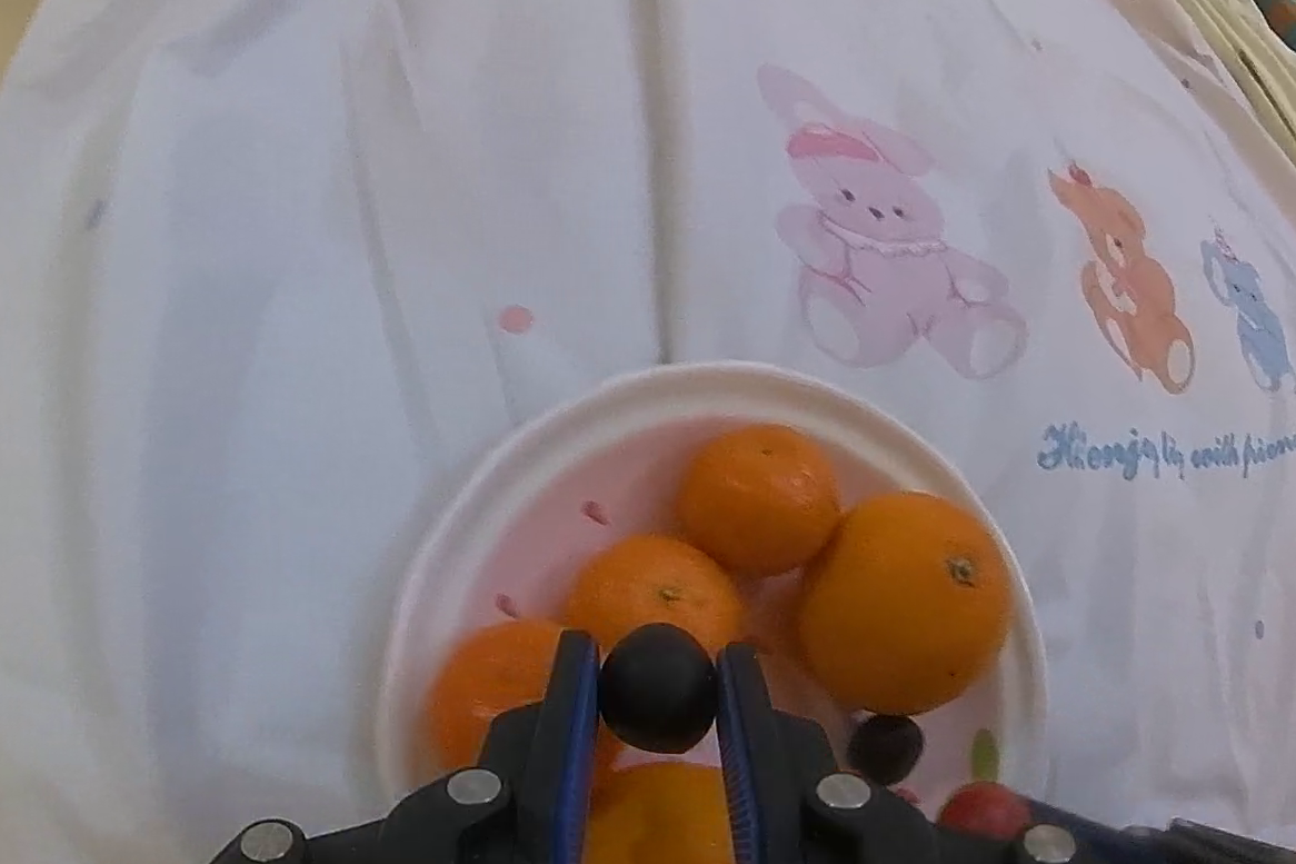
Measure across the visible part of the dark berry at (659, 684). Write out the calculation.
True size ~ 2.3 cm
Edge pixels: (659, 624), (659, 754)
Size in pixels = 754 - 624 = 130 px
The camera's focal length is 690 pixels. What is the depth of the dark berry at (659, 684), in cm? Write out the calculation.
Depth = focal length * true size / size in pixels = 690 * 2.3 / 130 = 12.2 cm
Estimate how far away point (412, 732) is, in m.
0.140
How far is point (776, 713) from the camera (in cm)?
9.7
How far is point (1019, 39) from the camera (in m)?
0.350
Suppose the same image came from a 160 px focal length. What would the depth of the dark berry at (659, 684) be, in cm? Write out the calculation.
Depth = focal length * true size / size in pixels = 160 * 2.3 / 130 = 2.8 cm
